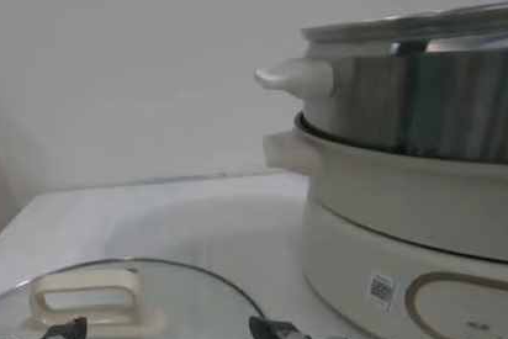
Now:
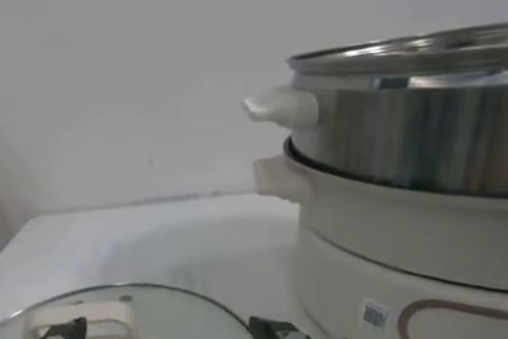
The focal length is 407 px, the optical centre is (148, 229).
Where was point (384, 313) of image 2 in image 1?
[391, 286]
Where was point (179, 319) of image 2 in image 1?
[184, 293]
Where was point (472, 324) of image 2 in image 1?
[481, 297]
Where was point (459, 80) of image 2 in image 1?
[480, 43]
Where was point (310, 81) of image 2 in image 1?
[325, 50]
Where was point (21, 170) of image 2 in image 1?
[28, 146]
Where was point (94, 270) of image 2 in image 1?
[99, 245]
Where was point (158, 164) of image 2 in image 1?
[165, 143]
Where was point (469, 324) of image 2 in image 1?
[478, 297]
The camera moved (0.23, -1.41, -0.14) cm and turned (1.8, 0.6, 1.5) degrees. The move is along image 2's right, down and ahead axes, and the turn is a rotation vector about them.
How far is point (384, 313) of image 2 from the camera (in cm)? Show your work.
Match in image 1: (391, 286)
Lens distortion: small
Without the rotation = (391, 286) rotated by (-1.8, -0.6, -1.5) degrees = (388, 292)
Parallax in y = 292 − 313 = -21 px
Pixels from centre = 292 − 229 = 63 px
Depth = (focal length × move down − pixels from centre × move ahead) ÷ parallax = (407 × (-1.41) − 63 × (-0.14)) ÷ (-21) = (-573.87 − (-8.82)) ÷ (-21) = -565.05 ÷ (-21) = 26.9 cm
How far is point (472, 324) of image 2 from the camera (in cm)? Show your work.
Match in image 1: (481, 297)
Lens distortion: too large to triangulate
Estimated depth ≈ 23.5 cm
